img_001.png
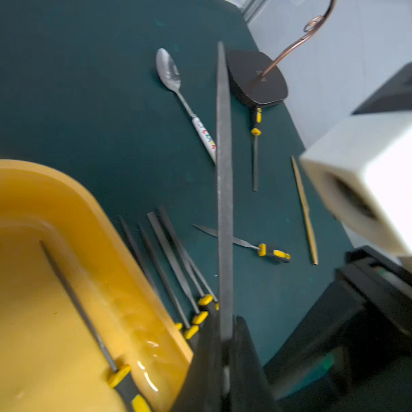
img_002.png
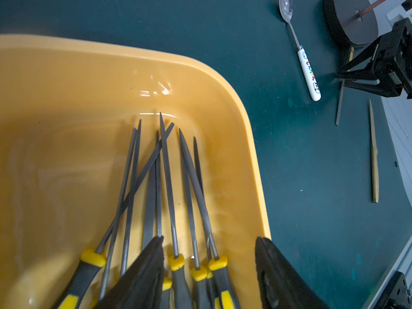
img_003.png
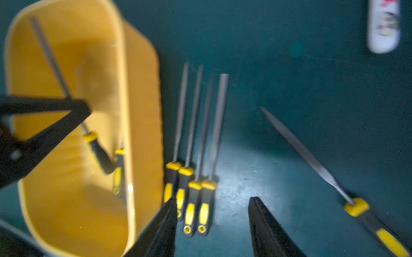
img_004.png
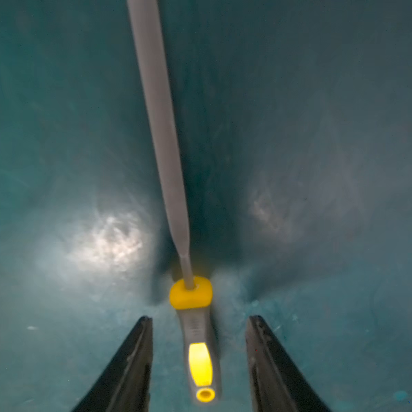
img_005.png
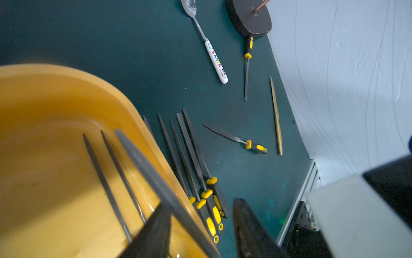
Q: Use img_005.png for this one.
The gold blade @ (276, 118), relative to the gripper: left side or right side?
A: The gold blade @ (276, 118)? right.
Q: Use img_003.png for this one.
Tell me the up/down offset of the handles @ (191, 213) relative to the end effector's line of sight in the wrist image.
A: Moving 0.075 m down aligns it.
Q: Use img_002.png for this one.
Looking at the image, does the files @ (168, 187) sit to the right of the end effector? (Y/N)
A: N.
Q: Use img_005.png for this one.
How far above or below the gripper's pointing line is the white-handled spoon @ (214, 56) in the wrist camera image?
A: Target offset 0.075 m up.
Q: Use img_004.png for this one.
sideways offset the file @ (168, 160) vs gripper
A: Close to 0.007 m to the left.
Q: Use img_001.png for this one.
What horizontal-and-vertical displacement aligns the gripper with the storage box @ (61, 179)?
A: It needs 0.109 m to the left and 0.032 m up.
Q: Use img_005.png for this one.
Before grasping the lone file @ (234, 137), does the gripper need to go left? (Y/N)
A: N.
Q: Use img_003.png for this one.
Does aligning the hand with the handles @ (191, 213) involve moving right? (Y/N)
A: N.
